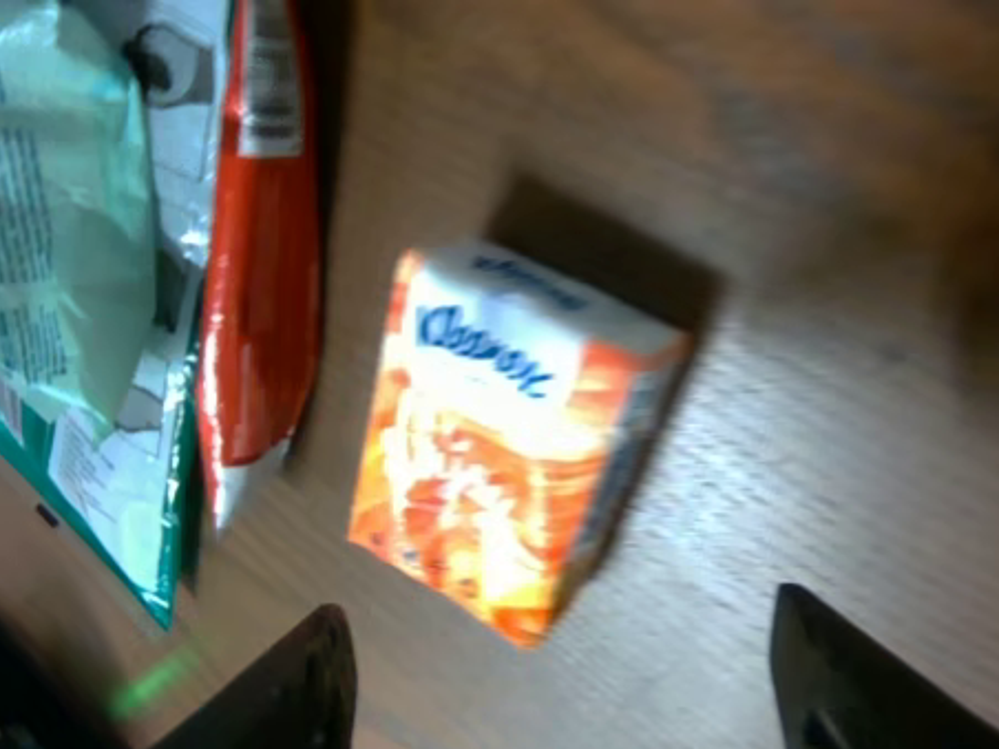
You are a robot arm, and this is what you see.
Is 3 inches more than the distance from the fingertips to the packet @ 524,374?
(A) Yes (B) No
=> A
